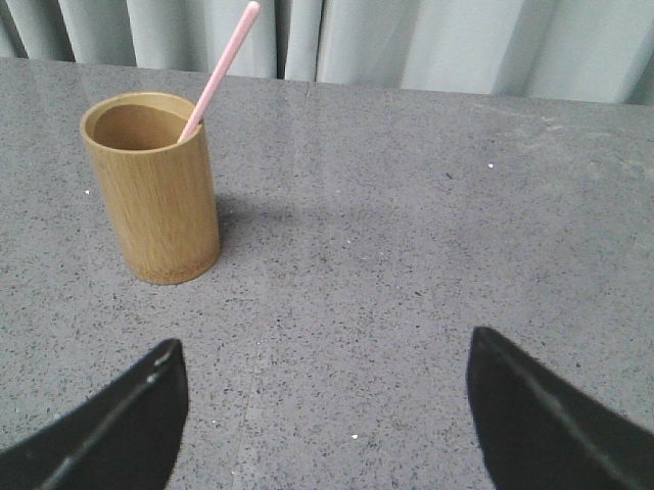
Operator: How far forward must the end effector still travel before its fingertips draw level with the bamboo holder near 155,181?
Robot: ~225mm.
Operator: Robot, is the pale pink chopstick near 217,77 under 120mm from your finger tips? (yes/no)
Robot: No.
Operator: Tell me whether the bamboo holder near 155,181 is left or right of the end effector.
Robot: Left.
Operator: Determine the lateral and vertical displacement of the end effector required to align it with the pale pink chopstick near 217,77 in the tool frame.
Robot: 73mm left, 51mm up.
